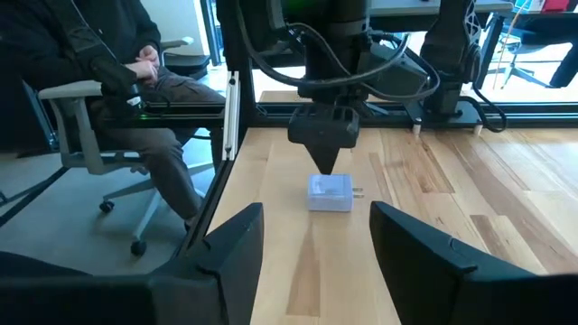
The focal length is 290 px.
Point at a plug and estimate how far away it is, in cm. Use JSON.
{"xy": [330, 190], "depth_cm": 36.1}
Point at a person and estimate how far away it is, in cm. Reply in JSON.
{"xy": [127, 38], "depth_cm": 119.3}
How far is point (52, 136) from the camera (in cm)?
219.4
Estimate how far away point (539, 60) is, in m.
2.665
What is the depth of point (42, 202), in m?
1.703
